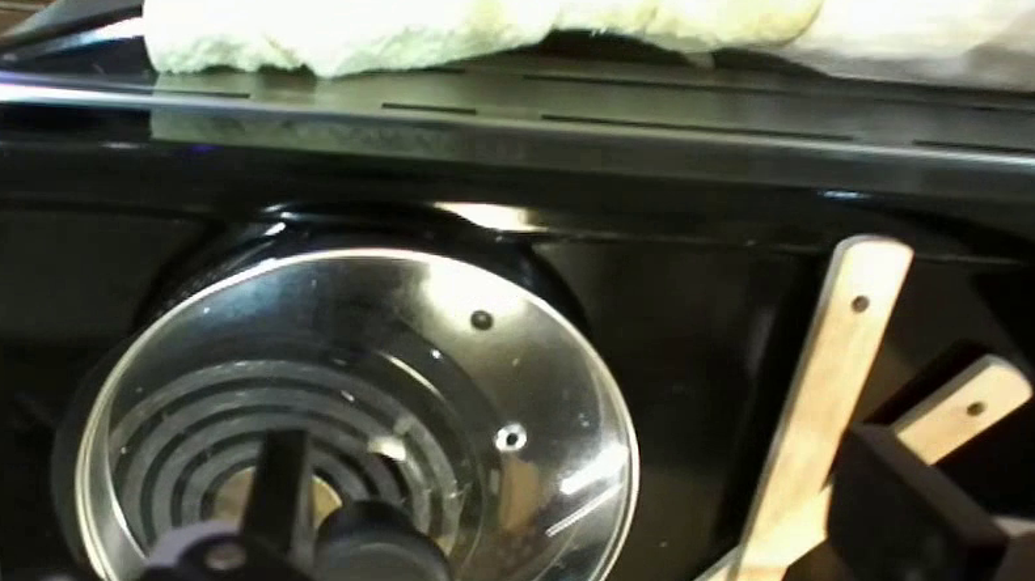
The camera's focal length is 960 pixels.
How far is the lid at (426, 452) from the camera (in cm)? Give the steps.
True span: about 19.9 cm
Edge pixels: (105, 384), (634, 497)
Apparent span = sqrt((634 - 105)^2 + (497 - 384)^2) = 541 px
Distance = focal length * true span / apparent span = 960 * 19.9 / 541 = 35.3 cm
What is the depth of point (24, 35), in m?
0.38
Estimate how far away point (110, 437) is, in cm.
36.6
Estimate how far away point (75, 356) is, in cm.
36.1
